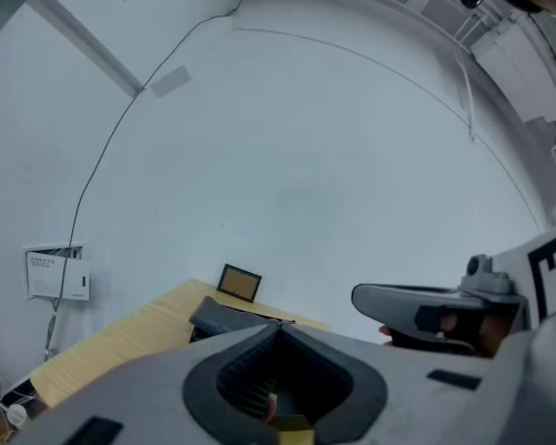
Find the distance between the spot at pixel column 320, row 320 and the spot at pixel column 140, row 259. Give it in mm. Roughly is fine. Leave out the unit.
827

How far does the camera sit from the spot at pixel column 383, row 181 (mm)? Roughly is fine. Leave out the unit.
635

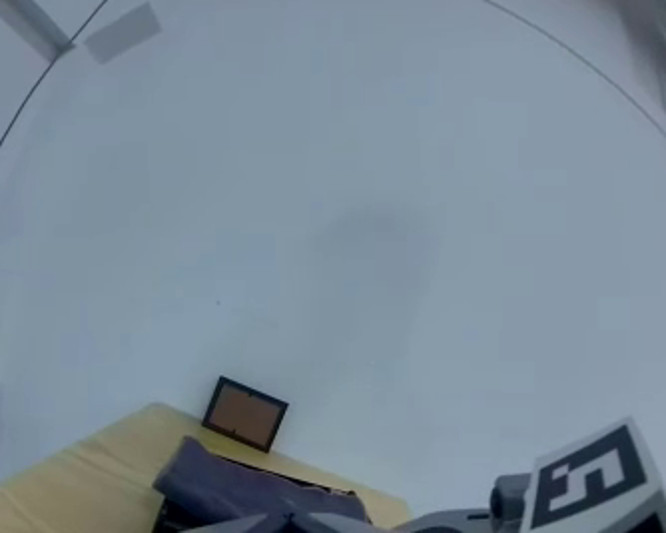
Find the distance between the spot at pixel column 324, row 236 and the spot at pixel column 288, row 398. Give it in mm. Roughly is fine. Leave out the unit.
328

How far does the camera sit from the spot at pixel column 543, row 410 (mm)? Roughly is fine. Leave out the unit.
587

